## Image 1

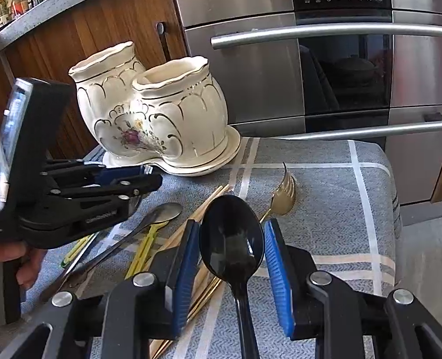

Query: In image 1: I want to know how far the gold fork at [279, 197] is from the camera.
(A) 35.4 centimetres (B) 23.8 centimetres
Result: B
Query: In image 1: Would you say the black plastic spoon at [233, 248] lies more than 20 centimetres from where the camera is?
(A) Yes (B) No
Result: B
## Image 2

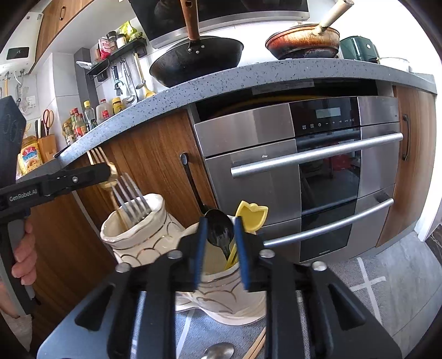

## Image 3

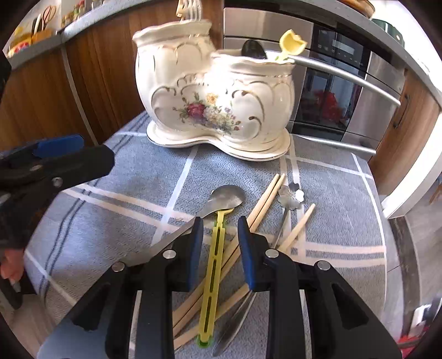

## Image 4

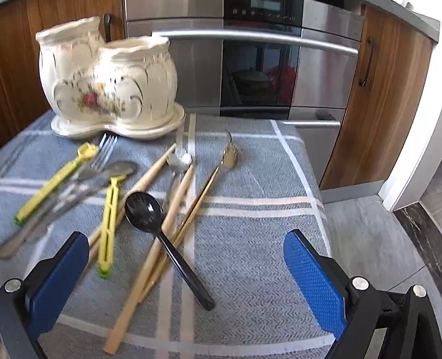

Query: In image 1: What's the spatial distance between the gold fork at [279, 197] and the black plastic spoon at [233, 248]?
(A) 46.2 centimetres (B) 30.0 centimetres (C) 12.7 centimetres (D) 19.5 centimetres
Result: C
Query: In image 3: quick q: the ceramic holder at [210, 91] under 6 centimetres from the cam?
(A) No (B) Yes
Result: A
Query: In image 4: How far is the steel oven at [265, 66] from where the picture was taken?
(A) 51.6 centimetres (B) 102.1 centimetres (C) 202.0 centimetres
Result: A
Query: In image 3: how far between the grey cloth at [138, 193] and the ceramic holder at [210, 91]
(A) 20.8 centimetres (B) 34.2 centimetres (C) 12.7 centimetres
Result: C
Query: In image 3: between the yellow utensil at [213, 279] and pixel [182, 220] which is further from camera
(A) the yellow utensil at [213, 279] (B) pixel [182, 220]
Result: B
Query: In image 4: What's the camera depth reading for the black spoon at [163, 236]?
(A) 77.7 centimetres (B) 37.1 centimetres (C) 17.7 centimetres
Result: C
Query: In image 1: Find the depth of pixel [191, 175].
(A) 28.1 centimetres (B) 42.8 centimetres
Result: A
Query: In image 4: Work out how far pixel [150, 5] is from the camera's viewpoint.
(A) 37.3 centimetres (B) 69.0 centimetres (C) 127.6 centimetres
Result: A
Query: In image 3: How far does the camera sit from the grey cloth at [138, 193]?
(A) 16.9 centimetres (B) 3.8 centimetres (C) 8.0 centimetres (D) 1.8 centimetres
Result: A
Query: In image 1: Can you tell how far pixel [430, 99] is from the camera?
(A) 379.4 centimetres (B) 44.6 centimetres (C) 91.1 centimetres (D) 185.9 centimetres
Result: B
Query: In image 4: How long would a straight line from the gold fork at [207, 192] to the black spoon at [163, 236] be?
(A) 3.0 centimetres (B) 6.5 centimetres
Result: B
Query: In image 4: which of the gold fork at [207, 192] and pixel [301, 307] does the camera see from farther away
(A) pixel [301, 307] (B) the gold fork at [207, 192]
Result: B
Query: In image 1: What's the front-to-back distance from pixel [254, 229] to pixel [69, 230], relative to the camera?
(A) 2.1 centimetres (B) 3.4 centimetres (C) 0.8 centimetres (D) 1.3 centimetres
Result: B
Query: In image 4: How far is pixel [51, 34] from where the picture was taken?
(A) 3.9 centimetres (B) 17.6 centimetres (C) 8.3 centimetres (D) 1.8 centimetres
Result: B
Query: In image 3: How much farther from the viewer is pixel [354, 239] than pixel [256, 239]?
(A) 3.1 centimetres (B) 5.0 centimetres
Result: A
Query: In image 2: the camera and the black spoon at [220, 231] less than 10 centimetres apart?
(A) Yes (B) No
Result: B
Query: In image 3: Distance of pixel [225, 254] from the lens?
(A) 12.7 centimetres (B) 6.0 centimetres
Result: A
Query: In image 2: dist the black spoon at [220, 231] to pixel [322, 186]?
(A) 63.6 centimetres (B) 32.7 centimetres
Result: B
